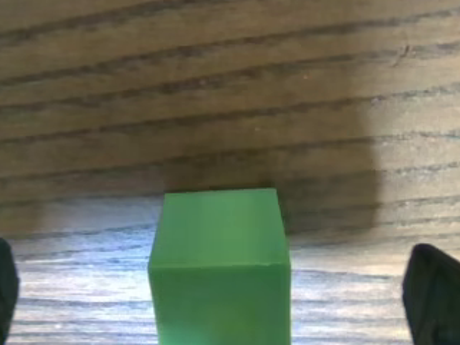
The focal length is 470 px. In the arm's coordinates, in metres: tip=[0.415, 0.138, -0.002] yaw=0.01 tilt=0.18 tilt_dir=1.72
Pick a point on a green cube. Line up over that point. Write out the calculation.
Green cube: pixel (219, 277)
Where the gripper would land: (208, 267)
Error right in the picture ≈ 0.002 m
Error up in the picture ≈ 0.007 m (as if seen from straight overhead; perspective puts the point's pixel below the landing spot)
Picture right, in the arm's axes = (cos(yaw), sin(yaw)) = (cos(0.01), sin(0.01)) = (1.000, 0.010)
Picture up, in the arm's axes = (-sin(yaw), cos(yaw)) = (-0.010, 1.000)
Move = error right × picture right + error up × picture up = 0.002 × (1.000, 0.010) + 0.007 × (-0.010, 1.000) = (0.002, 0.007) m
Goal = tip + move = (0.415, 0.138) + (0.002, 0.007) = (0.417, 0.145) m
Distance to move = √(0.002² + 0.007²) = 0.007 m
Lined up to begin with (within 0.02 m)? 0.007 < 0.02, so yes
